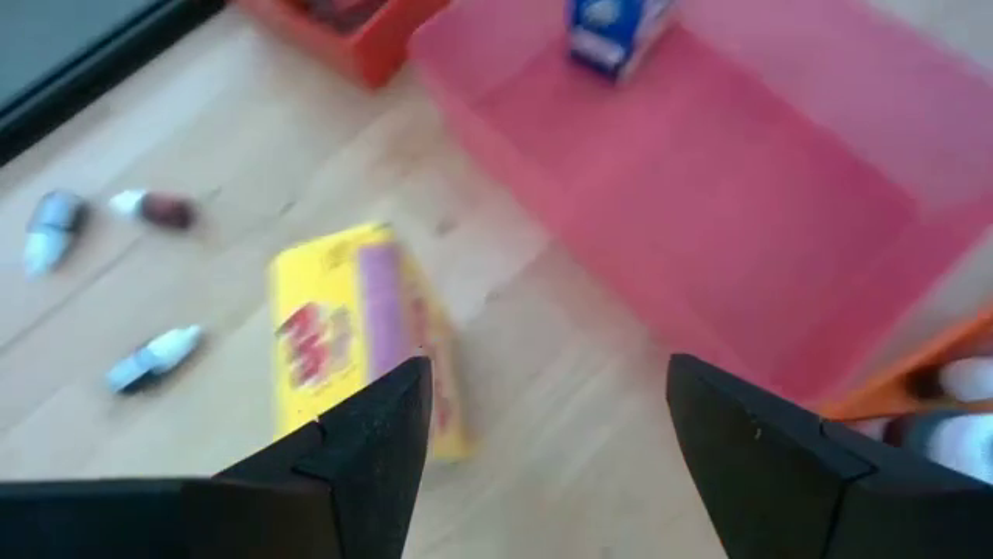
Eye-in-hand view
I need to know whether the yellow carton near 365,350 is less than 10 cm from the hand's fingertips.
yes
